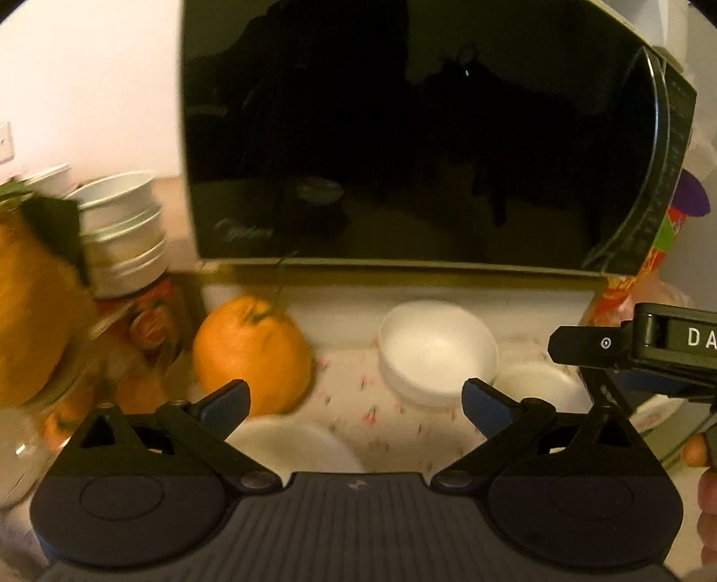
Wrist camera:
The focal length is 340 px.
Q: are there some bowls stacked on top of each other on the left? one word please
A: yes
Q: What's the z-distance of the big orange citrus fruit seen at [253, 358] from the camera? Answer in centimeters. Number only.
A: 21.8
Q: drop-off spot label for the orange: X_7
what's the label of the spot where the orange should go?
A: the orange should go to the spot labelled X_7.
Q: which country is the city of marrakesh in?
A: marrakesh is in morocco.
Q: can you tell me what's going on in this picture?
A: a black two-fingered gripper is reaching over a patterned surface with oranges and white bowls on it, with a black microwave behind them.
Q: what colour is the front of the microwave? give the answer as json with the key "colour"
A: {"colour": "black"}
Q: How much further from the camera does the flowered tabletop seen at [359, 394] appear to be than the spot seen at [291, 441]? Answer in centimeters. Number only.
A: 8.0
